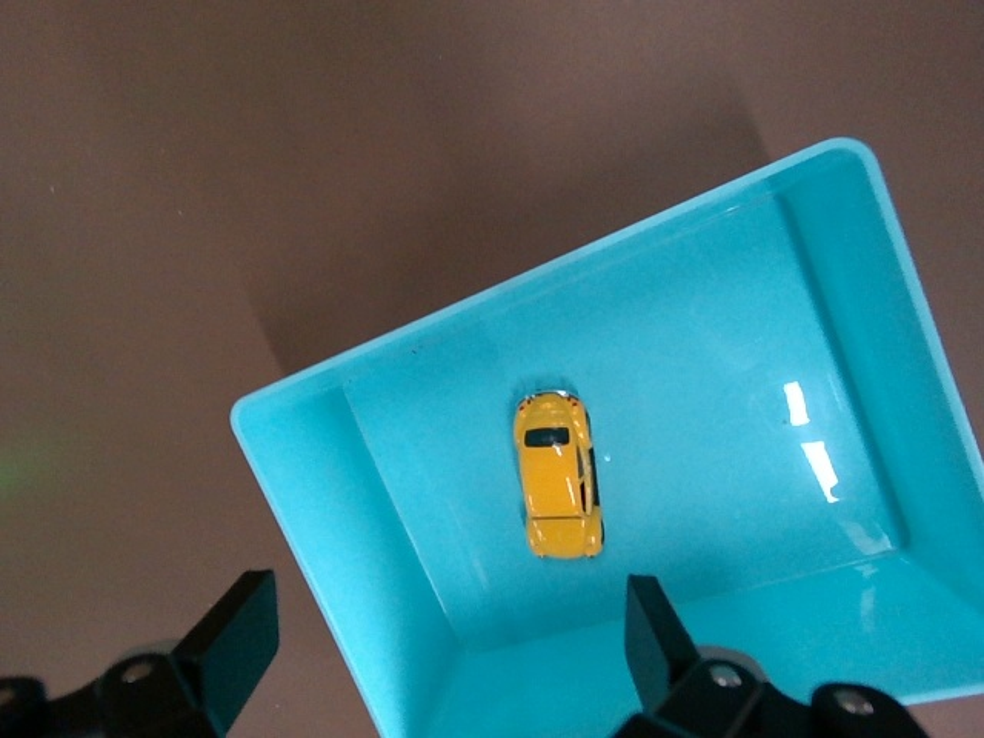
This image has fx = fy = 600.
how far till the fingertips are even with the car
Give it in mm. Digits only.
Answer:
181
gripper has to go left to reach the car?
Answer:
Nope.
